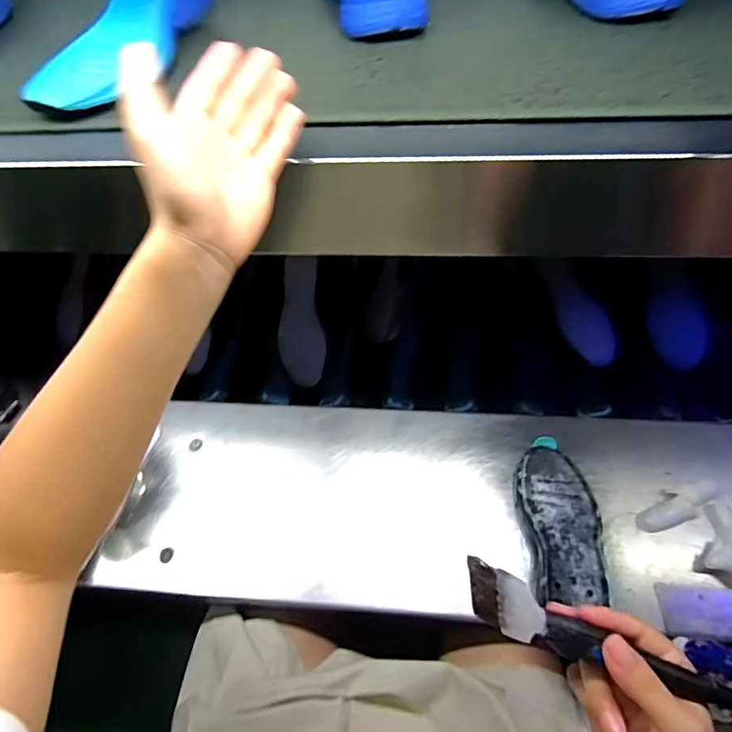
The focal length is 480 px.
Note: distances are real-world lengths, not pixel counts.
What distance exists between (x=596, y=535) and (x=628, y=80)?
1.496ft

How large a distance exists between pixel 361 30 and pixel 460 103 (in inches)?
5.25

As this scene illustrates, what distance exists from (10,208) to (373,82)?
838 mm

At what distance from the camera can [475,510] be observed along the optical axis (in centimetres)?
62.1

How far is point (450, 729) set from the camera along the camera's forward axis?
0.504m

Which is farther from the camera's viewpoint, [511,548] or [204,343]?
[204,343]

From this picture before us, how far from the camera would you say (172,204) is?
0.728ft

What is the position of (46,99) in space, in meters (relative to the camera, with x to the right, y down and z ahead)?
(-0.256, -0.214, 0.335)

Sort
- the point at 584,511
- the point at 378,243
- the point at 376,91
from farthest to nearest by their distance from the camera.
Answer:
the point at 378,243, the point at 584,511, the point at 376,91

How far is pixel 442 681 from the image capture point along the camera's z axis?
51.0 cm

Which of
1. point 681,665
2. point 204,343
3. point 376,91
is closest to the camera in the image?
point 681,665

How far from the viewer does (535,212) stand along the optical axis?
756 millimetres

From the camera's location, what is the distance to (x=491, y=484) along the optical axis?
0.631m

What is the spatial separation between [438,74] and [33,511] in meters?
0.417

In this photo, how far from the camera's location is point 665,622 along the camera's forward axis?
561 mm

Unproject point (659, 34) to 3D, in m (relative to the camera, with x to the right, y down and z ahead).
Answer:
(0.262, -0.299, 0.413)

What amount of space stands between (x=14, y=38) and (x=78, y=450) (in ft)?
1.710

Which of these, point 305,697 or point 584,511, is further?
point 584,511

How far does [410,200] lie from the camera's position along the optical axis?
800 mm

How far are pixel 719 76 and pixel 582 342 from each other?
41.4 cm

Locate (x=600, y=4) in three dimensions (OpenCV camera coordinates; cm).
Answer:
(21.5, -33.4, 41.6)

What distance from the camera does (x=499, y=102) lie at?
1.161 feet

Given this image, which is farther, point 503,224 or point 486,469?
point 503,224
